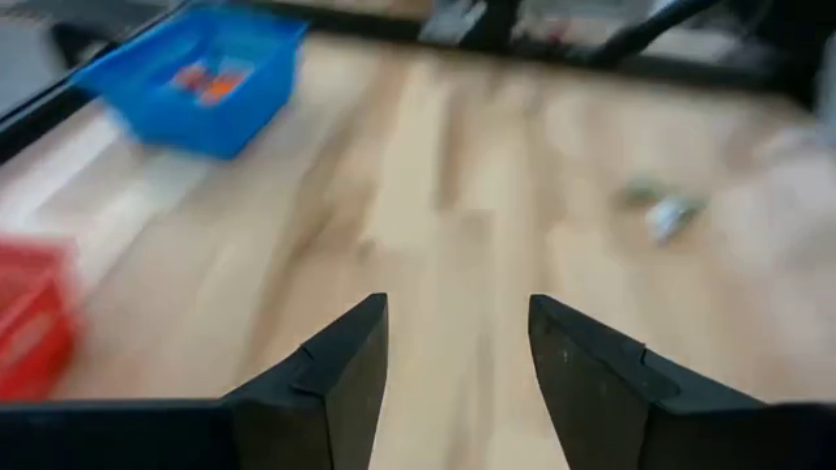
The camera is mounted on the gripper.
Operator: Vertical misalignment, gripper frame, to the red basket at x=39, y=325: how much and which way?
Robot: Down 4.3 centimetres.
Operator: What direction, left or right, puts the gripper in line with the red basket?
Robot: Left.
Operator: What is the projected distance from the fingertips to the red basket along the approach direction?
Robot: 6.3 centimetres.
